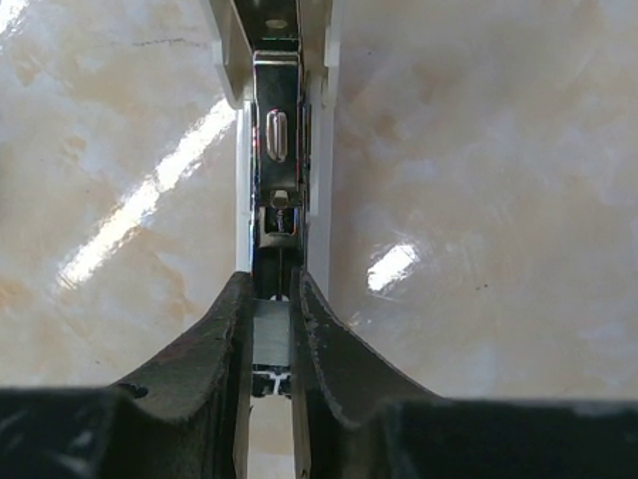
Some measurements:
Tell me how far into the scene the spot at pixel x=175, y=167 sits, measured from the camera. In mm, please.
Somewhere near 179 mm.
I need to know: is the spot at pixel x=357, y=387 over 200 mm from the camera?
no
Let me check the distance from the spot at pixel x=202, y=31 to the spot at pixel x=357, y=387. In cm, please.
About 13.2 cm.
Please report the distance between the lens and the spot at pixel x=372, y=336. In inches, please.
Approximately 7.5 in.
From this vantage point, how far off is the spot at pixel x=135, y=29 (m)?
Estimated at 0.169 m.
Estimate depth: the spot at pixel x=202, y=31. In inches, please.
I'd say 6.7 in.
